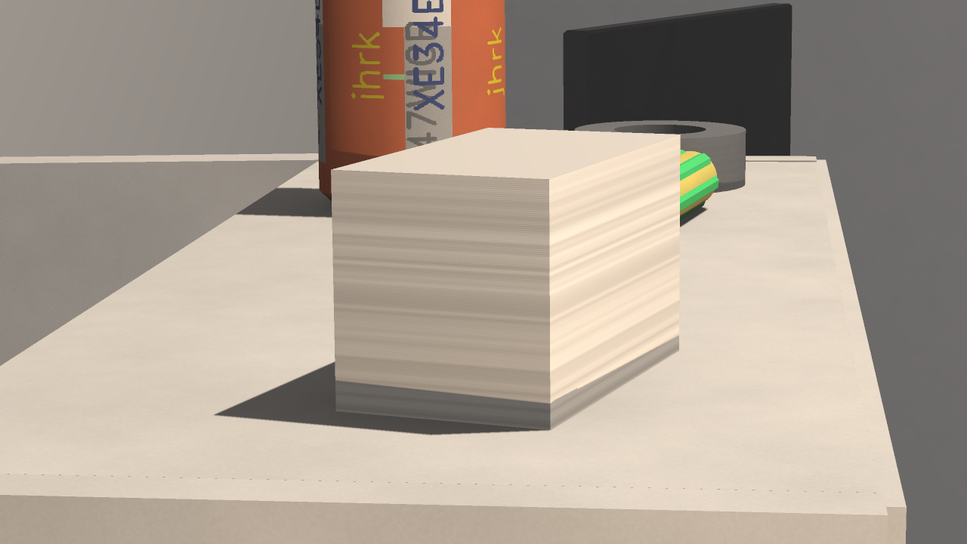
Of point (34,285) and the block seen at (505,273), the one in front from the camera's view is the block seen at (505,273).
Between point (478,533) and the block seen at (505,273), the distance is 6.9 cm.
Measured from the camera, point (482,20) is 72.3 cm away.
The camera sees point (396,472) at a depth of 41.4 cm.
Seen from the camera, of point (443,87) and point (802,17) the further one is point (802,17).
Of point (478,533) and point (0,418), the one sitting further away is point (0,418).
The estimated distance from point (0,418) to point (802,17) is 340.6 cm.
